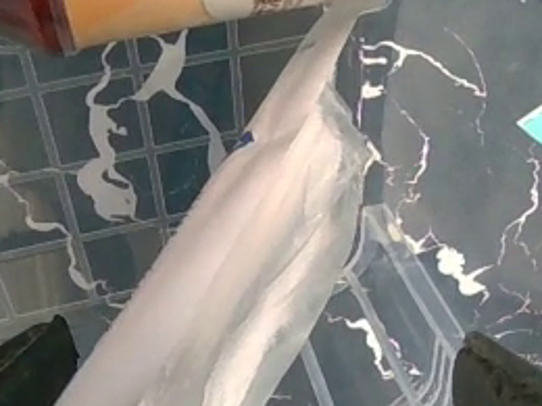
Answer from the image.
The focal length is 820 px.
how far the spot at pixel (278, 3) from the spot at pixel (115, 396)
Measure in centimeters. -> 6.5 cm
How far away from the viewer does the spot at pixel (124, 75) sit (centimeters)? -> 17.8 cm
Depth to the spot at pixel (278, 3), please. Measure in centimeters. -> 13.0 cm
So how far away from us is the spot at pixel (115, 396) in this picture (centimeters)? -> 11.4 cm
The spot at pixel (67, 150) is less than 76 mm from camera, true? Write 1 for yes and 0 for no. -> 0
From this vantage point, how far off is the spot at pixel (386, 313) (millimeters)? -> 258 mm
